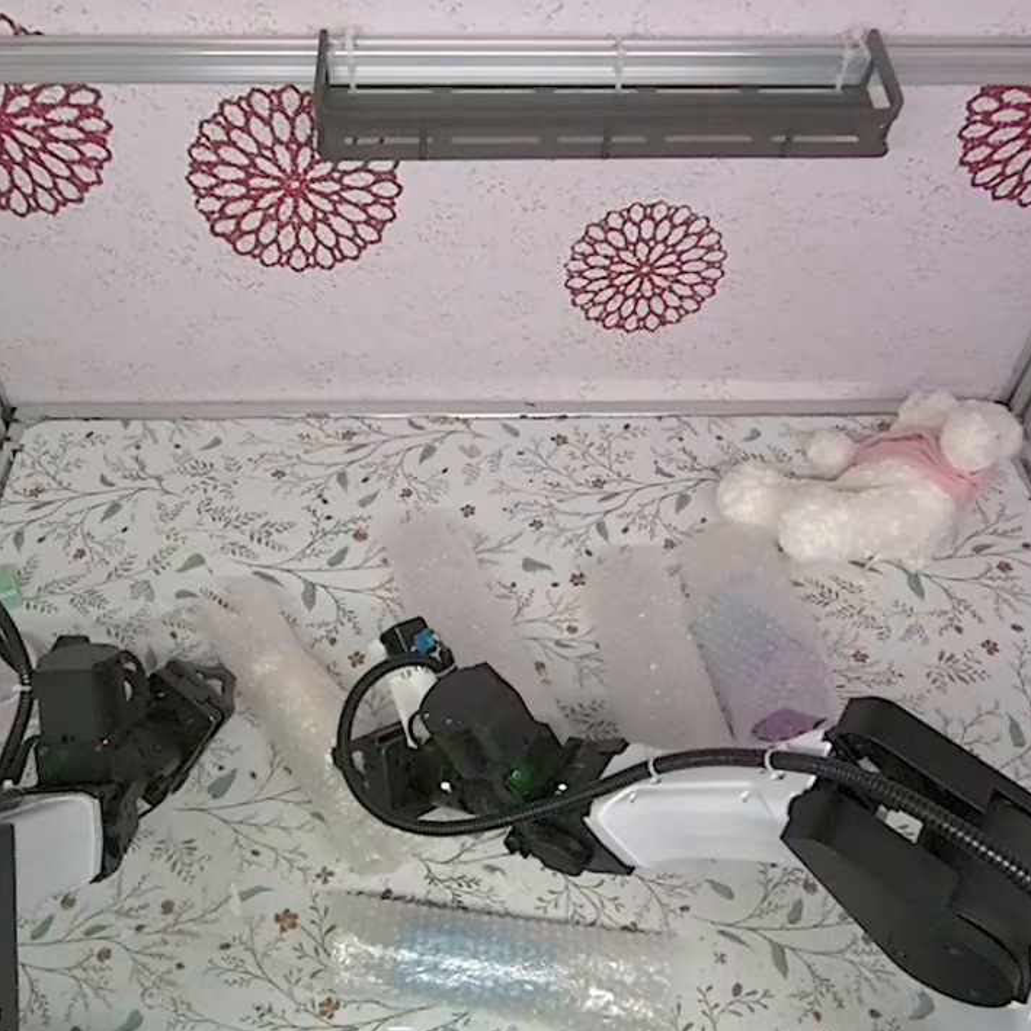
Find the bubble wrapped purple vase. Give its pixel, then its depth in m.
(764, 649), 0.930 m
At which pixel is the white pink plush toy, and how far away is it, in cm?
(873, 500), 101.0 cm
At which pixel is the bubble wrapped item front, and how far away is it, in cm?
(623, 977), 80.3 cm
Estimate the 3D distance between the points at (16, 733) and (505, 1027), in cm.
42.1
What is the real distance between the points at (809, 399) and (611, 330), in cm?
25.8
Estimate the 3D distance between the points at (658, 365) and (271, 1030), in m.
0.803
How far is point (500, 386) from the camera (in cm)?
126.5
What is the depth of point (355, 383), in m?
1.257
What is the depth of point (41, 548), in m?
1.121
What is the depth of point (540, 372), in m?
1.261
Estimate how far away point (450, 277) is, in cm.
114.8
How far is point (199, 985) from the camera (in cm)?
84.2
